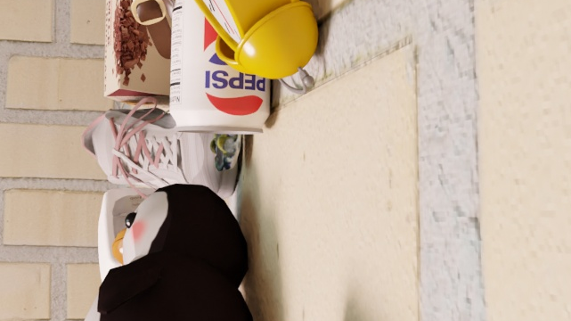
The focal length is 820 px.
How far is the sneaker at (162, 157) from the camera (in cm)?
75.5
